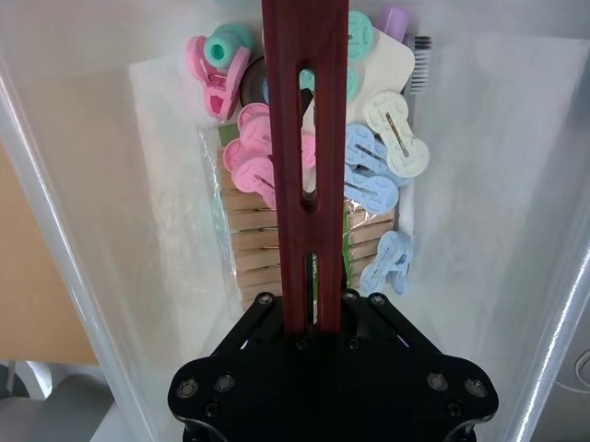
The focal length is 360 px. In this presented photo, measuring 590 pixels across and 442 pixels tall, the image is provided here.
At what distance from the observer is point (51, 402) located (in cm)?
47.7

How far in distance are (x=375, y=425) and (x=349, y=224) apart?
0.606 ft

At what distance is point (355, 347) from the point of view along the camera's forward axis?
12.3 centimetres

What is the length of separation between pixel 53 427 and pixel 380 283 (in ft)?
1.536

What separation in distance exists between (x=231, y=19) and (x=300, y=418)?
223 mm

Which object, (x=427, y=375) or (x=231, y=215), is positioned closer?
(x=427, y=375)

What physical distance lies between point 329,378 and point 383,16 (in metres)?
0.202

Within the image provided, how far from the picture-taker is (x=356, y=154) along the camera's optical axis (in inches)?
9.18

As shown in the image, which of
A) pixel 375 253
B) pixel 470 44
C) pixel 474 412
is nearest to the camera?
pixel 474 412

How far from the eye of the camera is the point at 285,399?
0.345ft

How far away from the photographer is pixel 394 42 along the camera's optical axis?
20.7 cm

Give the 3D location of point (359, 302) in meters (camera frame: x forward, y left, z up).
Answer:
(0.149, -0.027, -0.034)

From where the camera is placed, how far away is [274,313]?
0.144 m

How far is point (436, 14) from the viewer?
0.211 metres

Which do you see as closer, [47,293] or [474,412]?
[474,412]

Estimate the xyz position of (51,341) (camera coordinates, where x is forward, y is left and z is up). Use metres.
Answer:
(0.435, 0.294, -0.146)

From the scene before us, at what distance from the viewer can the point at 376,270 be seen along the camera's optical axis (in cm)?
28.1
